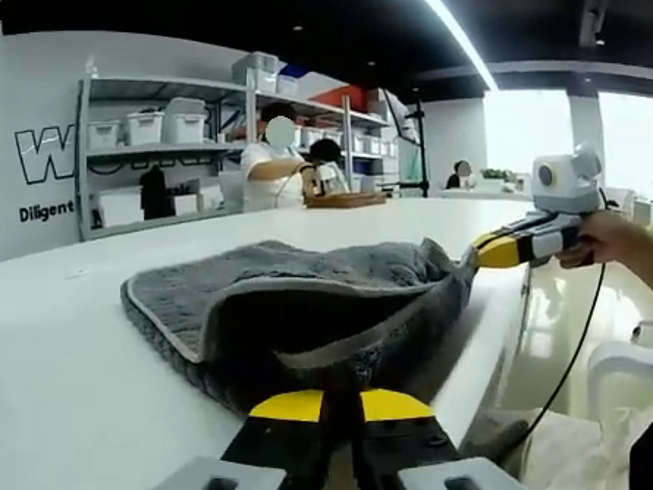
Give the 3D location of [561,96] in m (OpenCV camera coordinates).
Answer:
(4.028, -2.621, 3.754)

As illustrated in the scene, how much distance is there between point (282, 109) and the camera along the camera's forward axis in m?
1.75

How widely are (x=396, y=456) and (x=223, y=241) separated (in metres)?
0.65

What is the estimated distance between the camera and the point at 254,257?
0.38 meters

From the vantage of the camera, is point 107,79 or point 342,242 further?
point 107,79

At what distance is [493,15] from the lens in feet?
8.24

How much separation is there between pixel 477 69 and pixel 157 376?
5.05 m

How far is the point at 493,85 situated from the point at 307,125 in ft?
10.86

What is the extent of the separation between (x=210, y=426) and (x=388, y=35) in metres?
4.27

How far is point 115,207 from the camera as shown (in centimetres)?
198.7

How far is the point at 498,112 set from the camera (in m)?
4.59

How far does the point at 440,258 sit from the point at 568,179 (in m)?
0.18

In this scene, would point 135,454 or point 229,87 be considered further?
point 229,87

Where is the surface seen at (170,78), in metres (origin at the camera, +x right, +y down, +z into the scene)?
(-1.288, -1.368, 2.052)

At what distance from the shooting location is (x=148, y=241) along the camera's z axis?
75.6 centimetres

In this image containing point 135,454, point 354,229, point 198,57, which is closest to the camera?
point 135,454

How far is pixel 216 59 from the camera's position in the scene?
2.88 meters

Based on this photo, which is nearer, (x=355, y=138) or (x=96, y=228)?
(x=96, y=228)

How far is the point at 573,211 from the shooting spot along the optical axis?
10.07 inches

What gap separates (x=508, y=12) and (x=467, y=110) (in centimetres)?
258.7

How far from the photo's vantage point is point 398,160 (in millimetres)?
4988

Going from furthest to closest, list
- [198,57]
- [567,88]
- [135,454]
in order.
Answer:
[567,88]
[198,57]
[135,454]

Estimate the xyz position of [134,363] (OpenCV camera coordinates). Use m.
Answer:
(-0.138, 0.083, 0.179)
